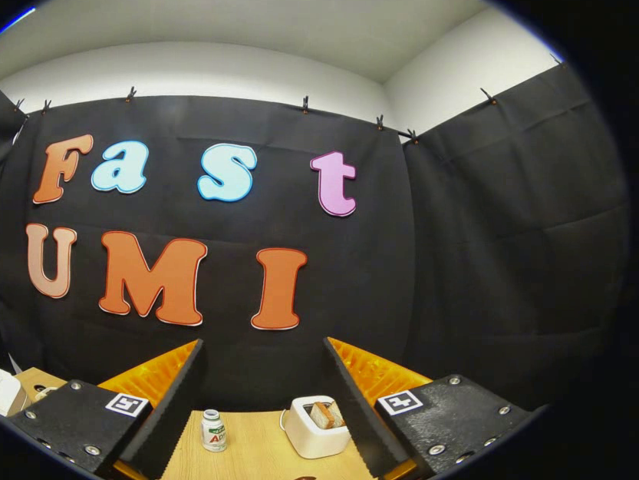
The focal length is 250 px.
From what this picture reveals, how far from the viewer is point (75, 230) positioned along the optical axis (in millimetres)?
512

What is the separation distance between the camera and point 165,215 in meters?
0.66

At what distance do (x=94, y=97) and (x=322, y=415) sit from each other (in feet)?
5.65

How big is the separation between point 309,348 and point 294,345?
0.06 m

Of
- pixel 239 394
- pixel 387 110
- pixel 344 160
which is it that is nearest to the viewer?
pixel 239 394

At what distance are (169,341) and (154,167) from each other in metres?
0.68

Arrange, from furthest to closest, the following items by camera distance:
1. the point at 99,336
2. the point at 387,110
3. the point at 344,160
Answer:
the point at 387,110, the point at 344,160, the point at 99,336

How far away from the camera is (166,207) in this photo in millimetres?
661

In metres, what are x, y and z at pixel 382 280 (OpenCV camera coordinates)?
(0.252, 0.178, 0.936)

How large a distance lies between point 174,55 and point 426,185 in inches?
66.36

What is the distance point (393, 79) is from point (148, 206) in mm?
2376

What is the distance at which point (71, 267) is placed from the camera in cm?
49.3

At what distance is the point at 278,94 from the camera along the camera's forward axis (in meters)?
1.34

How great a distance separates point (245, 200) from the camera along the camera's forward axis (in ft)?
2.53

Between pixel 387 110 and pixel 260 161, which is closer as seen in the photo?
pixel 260 161

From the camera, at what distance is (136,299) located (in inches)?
23.15

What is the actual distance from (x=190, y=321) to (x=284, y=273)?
359 millimetres

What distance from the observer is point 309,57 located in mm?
1604

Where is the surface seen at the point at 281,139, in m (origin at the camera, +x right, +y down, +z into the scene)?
(-0.130, -0.434, 0.857)

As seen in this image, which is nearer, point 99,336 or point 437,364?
point 99,336

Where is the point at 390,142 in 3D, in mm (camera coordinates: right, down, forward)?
(367, -521, 1078)

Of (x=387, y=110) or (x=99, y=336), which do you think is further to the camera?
(x=387, y=110)

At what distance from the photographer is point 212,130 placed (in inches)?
29.84
